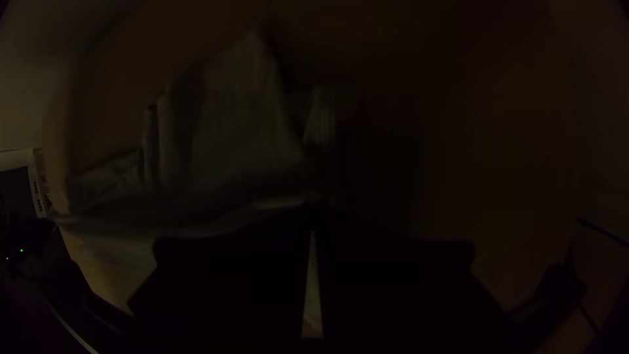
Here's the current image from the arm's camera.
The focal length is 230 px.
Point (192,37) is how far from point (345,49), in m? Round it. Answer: 0.15 m
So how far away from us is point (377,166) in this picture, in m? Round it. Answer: 0.17 m
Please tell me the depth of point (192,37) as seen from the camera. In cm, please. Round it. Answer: 18 cm
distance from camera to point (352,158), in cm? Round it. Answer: 17 cm
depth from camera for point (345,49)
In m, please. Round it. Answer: 0.16 m
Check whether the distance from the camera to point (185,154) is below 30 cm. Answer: yes
